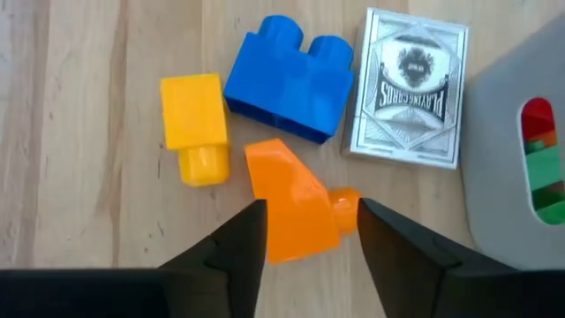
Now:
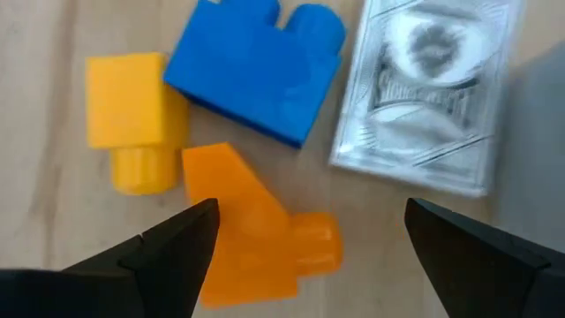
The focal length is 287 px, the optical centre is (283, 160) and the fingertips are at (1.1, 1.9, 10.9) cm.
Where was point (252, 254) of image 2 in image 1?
[305, 220]
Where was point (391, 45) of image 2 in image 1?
[386, 64]
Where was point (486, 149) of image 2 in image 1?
[454, 135]
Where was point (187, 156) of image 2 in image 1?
[249, 151]
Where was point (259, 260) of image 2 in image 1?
[310, 224]
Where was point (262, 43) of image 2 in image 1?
[297, 65]
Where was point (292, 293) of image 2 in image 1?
[335, 245]
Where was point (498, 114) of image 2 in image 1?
[462, 110]
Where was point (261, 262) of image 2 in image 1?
[312, 226]
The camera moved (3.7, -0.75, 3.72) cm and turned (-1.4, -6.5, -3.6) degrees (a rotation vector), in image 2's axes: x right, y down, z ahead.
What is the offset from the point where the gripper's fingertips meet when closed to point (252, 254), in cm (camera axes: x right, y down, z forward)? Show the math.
Match in image 1: (305, 220)
Lens distortion: small
Corrected for the turn = (305, 220) rotated by (1.4, 6.5, 3.6) degrees = (334, 216)
Shift in x = 334 - 252 = 82 px
Pixels from centre = 334 - 283 = 51 px
Depth = (focal length · move right - pixels from centre · move ahead) / shift = (287 · 3.7 - 51 · 3.72) / 82 = (1061.9 - 189.72) / 82 = 872.18 / 82 = 10.6 cm
Right of the camera = (x - centre x) · depth / focal length = (252 - 283) · 10.6 / 287 = -1.1 cm
Down from the camera = (y - centre y) · depth / focal length = (254 - 160) · 10.6 / 287 = 3.5 cm
From the fingertips = (right, down, depth) - fingertips = (-1.1, 3.5, 10.6) - (1.1, 1.9, 10.9) = (-2.2, 1.6, -0.3) cm
If I closed now, would that point be between the fingertips? maybe
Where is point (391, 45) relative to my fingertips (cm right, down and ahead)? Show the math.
Match in image 1: (386, 64)
Lens distortion: small
Corrected for the turn = (386, 64) rotated by (1.4, 6.5, 3.6) degrees = (432, 59)
Shift in x = 432 - 391 = 41 px
Pixels from centre = 432 - 283 = 149 px
Depth = (focal length · move right - pixels from centre · move ahead) / shift = (287 · 3.7 - 149 · 3.72) / 41 = (1061.9 - 554.28) / 41 = 507.62 / 41 = 12.4 cm
Right of the camera = (x - centre x) · depth / focal length = (391 - 283) · 12.4 / 287 = 4.7 cm
Down from the camera = (y - centre y) · depth / focal length = (45 - 160) · 12.4 / 287 = -5.0 cm
From the fingertips = (right, down, depth) - fingertips = (4.7, -5.0, 12.4) - (1.1, 1.9, 10.9) = (3.6, -6.9, 1.5) cm
If I closed now, would that point be between the fingertips? no
